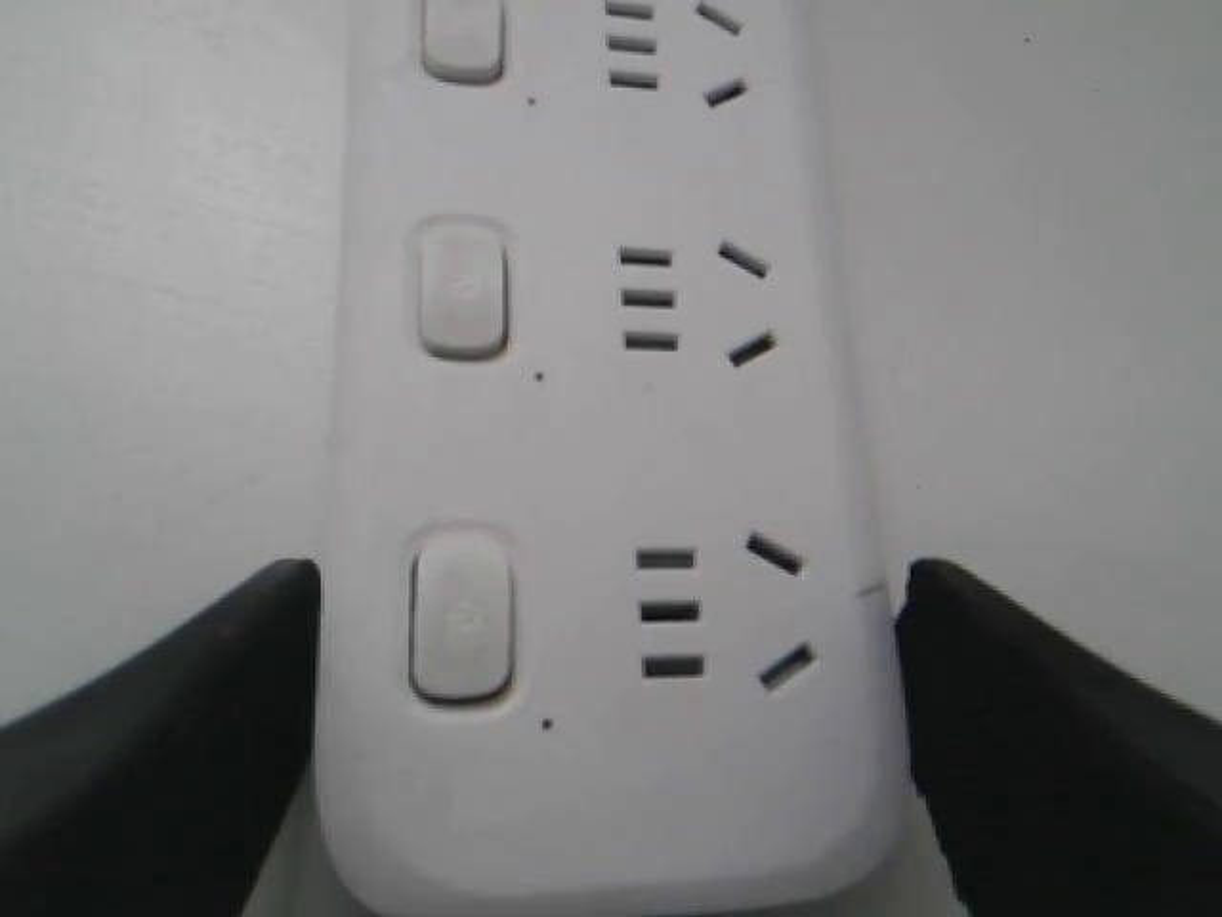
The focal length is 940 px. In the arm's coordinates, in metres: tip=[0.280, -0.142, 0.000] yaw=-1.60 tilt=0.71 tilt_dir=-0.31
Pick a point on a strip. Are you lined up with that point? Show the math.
Strip: pixel (592, 440)
Where the gripper would land, going straight down: (620, 666)
Error right in the picture ≈ -0.006 m
Error up in the picture ≈ 0.026 m
Picture right, in the arm's axes = (cos(yaw), sin(yaw)) = (cos(-1.60), sin(-1.60)) = (-0.029, -1.000)
Picture up, in the arm's axes = (-sin(yaw), cos(yaw)) = (1.000, -0.029)
Move = error right × picture right + error up × picture up = -0.006 × (-0.029, -1.000) + 0.026 × (1.000, -0.029) = (0.026, 0.005) m
Goal = tip + move = (0.280, -0.142) + (0.026, 0.005) = (0.306, -0.137) m
Distance to move = √(0.026² + 0.005²) = 0.026 m
Lined up (within 0.02 m)? 0.026 ≥ 0.02, so no
